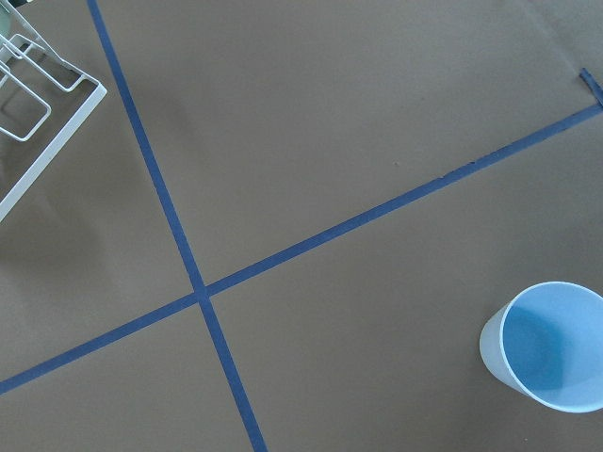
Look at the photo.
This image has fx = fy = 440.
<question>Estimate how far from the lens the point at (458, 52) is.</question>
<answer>about 42.2 cm</answer>
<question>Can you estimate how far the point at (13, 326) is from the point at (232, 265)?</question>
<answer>about 20.2 cm</answer>
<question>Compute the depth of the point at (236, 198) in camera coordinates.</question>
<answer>about 40.1 cm</answer>
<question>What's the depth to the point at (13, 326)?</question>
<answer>about 38.6 cm</answer>
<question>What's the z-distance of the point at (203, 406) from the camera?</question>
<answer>about 35.2 cm</answer>
